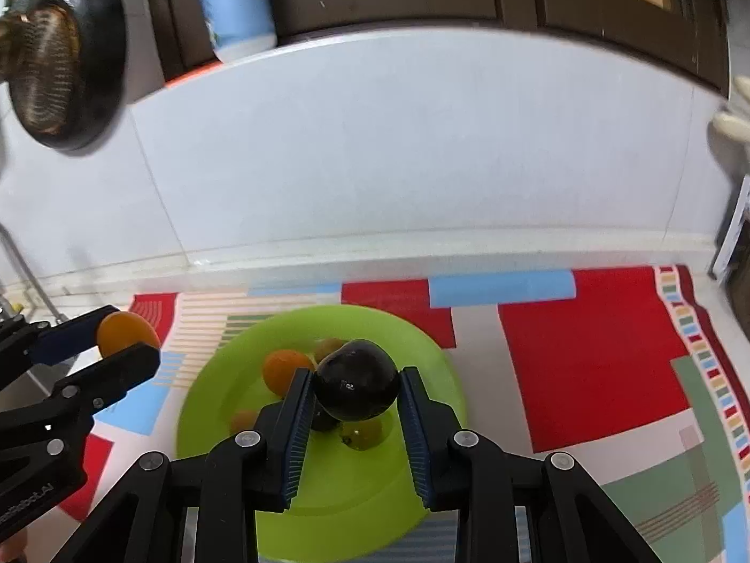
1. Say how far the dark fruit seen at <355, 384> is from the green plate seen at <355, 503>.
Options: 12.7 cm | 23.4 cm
12.7 cm
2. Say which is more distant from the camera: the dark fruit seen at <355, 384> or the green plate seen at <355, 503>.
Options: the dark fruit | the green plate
the green plate
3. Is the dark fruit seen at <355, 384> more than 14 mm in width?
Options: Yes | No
Yes
